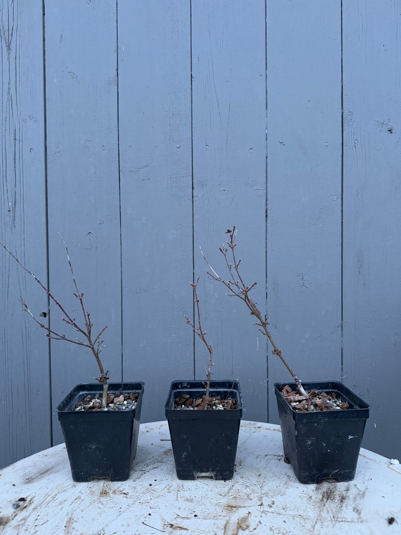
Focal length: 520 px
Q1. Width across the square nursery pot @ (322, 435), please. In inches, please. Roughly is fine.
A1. 4

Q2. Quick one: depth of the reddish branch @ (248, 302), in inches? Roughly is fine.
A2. 30

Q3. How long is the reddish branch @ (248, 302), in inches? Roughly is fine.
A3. 10

